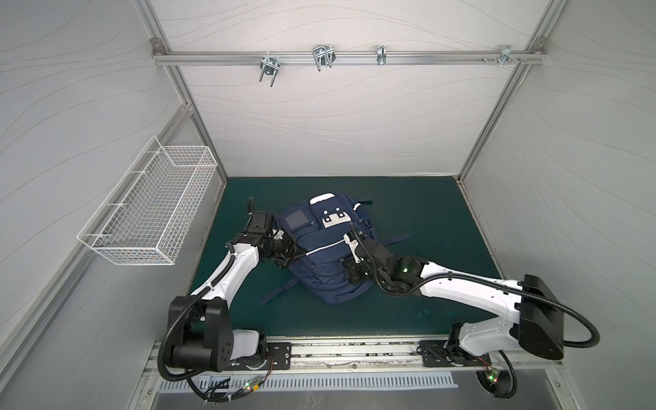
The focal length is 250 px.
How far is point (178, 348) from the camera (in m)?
0.426
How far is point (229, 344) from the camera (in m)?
0.453
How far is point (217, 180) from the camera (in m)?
1.234
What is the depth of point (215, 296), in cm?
44.6
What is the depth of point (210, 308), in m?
0.419
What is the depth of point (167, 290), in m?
0.831
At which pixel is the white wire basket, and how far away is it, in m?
(169, 182), 0.776 m
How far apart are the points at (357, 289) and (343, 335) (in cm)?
14.4
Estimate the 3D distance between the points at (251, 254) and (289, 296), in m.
0.356
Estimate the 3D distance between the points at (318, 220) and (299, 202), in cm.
14.8
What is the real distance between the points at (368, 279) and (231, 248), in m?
0.352
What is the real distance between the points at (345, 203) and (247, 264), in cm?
57.1
